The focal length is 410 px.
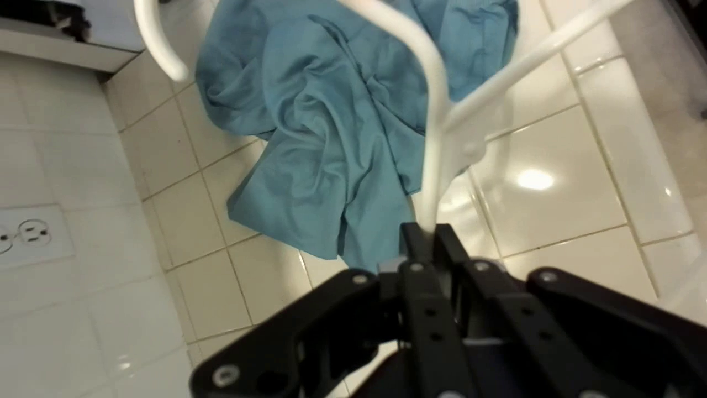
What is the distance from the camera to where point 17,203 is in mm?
466

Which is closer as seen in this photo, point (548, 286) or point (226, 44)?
point (548, 286)

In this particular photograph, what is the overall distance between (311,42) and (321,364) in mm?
356

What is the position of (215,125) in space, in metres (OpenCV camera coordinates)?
(-0.185, -0.100, 0.533)

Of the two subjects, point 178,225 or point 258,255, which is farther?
point 178,225

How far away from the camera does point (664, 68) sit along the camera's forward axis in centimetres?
108.3

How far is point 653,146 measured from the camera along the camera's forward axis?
1.106 ft

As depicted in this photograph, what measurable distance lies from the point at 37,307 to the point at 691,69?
1.44m

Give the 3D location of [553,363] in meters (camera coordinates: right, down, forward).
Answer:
(0.038, 0.031, 0.079)

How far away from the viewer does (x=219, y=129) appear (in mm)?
530

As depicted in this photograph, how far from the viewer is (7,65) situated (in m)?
0.51

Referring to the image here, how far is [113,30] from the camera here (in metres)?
0.54

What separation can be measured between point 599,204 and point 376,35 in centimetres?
26.7

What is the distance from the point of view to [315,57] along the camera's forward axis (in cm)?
40.3

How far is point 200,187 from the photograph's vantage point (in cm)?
55.3

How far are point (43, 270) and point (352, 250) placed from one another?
1.172 ft

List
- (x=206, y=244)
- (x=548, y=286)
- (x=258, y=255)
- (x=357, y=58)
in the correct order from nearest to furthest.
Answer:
(x=548, y=286) < (x=357, y=58) < (x=258, y=255) < (x=206, y=244)
